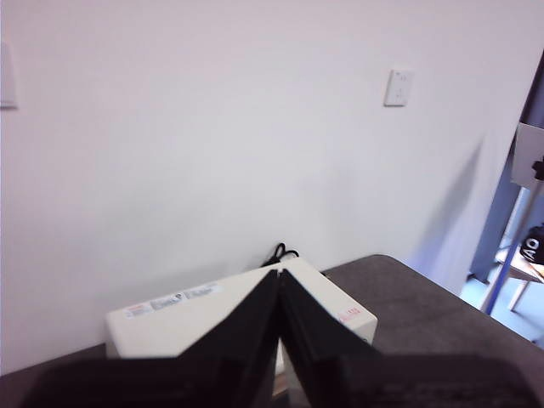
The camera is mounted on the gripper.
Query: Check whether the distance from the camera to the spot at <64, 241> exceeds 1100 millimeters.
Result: No.
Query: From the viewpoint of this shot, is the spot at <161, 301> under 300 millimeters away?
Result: No.
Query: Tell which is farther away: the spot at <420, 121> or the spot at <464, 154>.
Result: The spot at <464, 154>.
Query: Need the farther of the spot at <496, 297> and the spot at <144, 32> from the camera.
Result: The spot at <496, 297>.
